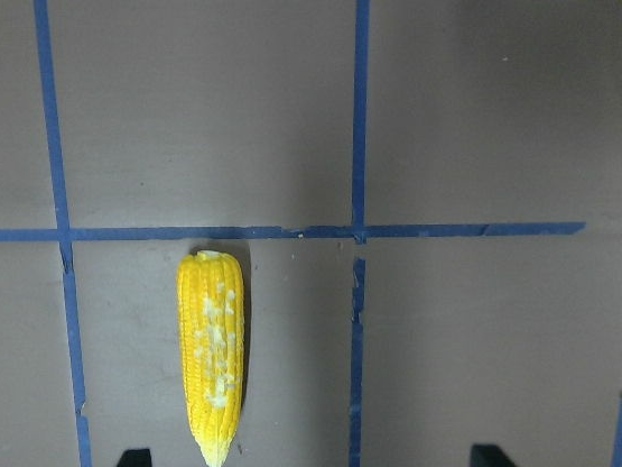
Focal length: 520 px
how far ahead of the gripper tips is the corn near (210, 283) along its axis
Give it in cm. Leave out the unit.

22.9

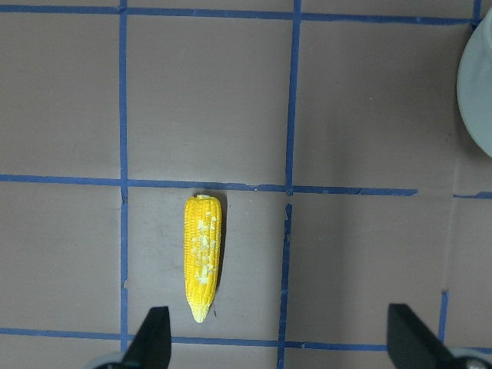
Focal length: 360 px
how far ahead of the gripper tips is the corn near (202, 209) along its axis
Give it in cm. Leave out the unit.

31.6

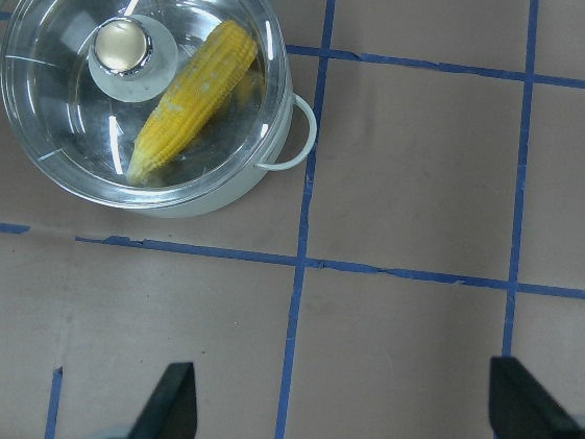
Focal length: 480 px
how far ahead of the gripper tips is the corn near (198, 91) along its axis
Give it in cm. Leave out the unit.

30.4

